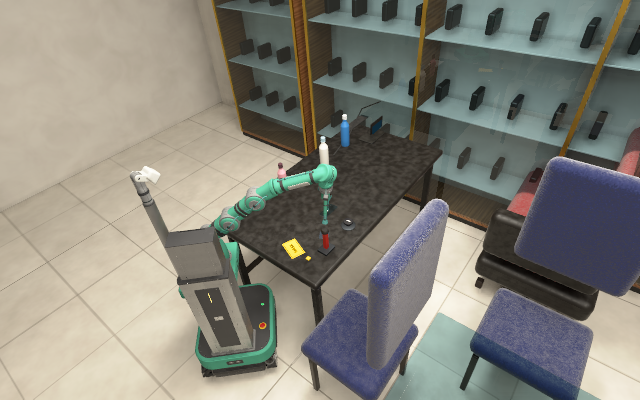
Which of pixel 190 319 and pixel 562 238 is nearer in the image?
pixel 562 238

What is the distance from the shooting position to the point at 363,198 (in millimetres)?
2542

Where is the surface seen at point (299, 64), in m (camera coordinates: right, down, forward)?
(-0.198, -1.307, 3.576)

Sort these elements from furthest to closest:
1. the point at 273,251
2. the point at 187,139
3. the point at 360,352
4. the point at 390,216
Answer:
the point at 187,139 > the point at 390,216 > the point at 273,251 > the point at 360,352

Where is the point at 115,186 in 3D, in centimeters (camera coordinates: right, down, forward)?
(-229.1, -15.1, 415.4)

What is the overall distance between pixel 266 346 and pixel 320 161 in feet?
4.445

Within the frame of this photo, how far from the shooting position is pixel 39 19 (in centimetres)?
361.0

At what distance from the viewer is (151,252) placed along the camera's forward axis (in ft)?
10.951

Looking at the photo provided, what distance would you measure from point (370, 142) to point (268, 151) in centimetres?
178.9

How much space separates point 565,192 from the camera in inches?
63.15

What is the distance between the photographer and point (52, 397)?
94.71 inches

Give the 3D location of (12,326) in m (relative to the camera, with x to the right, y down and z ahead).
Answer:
(-2.354, 0.968, 2.839)

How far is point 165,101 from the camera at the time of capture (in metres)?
4.954

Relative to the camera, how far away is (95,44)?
406.5 cm

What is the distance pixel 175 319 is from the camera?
109.84 inches

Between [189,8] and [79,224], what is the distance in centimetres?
298.4

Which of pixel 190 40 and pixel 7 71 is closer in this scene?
pixel 7 71

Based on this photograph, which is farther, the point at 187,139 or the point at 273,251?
the point at 187,139

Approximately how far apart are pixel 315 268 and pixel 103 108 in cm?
369.7

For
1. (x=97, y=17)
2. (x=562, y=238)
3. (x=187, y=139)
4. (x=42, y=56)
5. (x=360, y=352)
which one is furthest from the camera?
(x=187, y=139)

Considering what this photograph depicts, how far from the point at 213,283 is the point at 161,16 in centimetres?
400.3

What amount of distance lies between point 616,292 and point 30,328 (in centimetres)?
377.1

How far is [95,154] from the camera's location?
14.730ft
